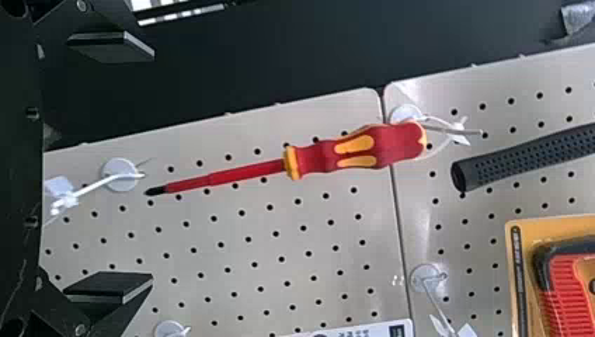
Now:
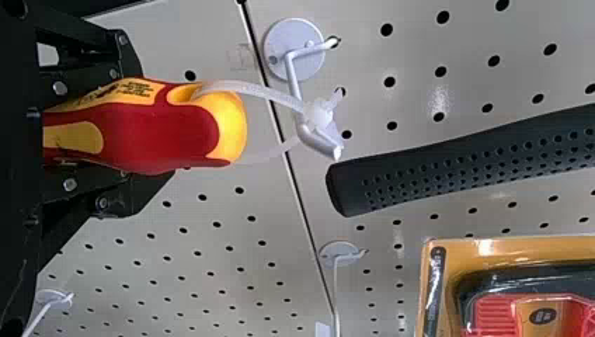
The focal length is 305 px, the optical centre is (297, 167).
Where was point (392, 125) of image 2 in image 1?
hidden
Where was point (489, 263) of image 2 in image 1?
[550, 238]
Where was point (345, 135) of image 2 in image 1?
[430, 175]
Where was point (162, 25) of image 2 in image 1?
[335, 106]
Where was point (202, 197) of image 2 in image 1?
[330, 221]
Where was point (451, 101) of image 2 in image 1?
hidden
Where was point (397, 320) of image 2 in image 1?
out of view
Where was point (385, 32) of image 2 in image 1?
[452, 114]
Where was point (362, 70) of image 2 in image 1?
[442, 133]
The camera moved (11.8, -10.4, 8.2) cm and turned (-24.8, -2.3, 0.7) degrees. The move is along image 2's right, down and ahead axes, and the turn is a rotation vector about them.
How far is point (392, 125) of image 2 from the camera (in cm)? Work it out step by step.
In image 1: hidden, so can't triangulate
Depth by eye ≈ 19.6 cm
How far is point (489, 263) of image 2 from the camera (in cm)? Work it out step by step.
In image 1: (550, 238)
Lens distortion: small
Corrected for the turn = (550, 238) rotated by (24.8, 2.3, -0.7) degrees = (570, 101)
Disparity in y = 101 - 263 = -162 px
Pixels from centre = 101 - 167 = -66 px
Depth = (focal length * move down - pixels from centre * move ahead) / disparity = (305 * (-10.4) - (-66) * 8.2) / (-162) = (-3172 - (-541.2)) / (-162) = -2630.8 / (-162) = 16.2 cm
